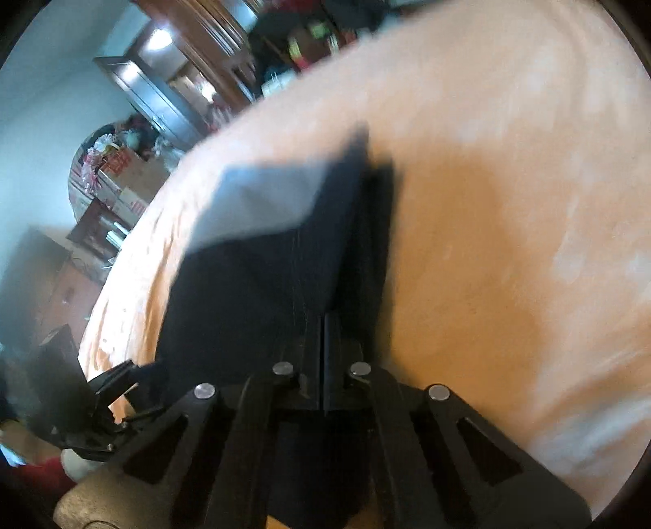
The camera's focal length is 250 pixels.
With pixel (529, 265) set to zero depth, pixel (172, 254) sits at 310 millimeters.
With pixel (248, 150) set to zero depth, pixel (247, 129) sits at 173 millimeters.
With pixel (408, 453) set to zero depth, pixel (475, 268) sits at 100 millimeters.
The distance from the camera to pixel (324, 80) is 653 millimeters.
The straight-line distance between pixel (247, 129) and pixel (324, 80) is 302 millimeters.
